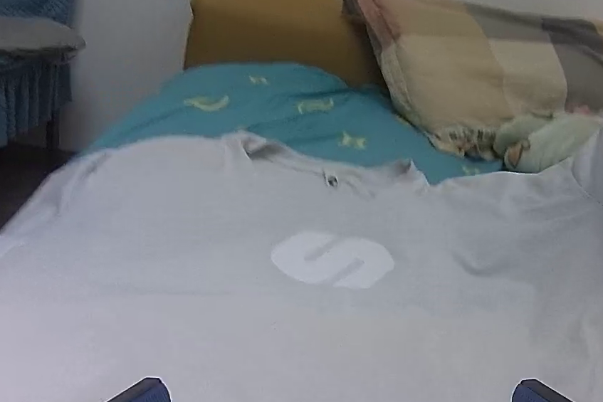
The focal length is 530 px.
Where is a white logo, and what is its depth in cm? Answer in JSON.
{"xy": [332, 260], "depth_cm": 42.5}
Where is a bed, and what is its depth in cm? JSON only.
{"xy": [225, 103], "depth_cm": 75.0}
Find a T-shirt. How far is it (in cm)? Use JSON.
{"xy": [310, 331], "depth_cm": 35.6}
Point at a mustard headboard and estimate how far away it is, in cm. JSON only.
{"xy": [268, 25], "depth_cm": 100.4}
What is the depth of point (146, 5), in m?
1.089
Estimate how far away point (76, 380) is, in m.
0.278
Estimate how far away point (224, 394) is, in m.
0.299
